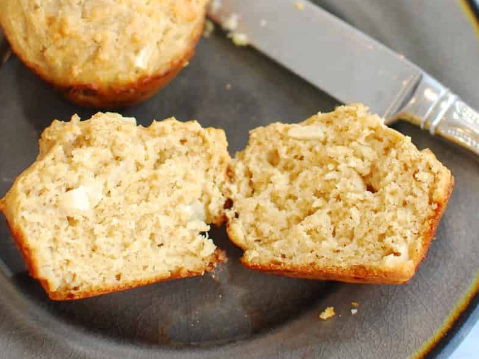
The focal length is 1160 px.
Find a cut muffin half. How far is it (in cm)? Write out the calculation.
Location: (119, 204)
Edge pixels: (12, 233), (226, 172)
Span in the image = √((226 − 12)² + (233 − 172)²) = 223 px
Real span ≈ 6.5 cm
Depth = focal length × real span ÷ span in the image = 1160 × 6.5 ÷ 223 = 33.8 cm
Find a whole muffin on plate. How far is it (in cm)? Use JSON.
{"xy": [104, 3], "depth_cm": 34.5}
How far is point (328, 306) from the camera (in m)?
0.339
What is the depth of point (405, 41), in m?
0.380
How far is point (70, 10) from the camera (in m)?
0.345
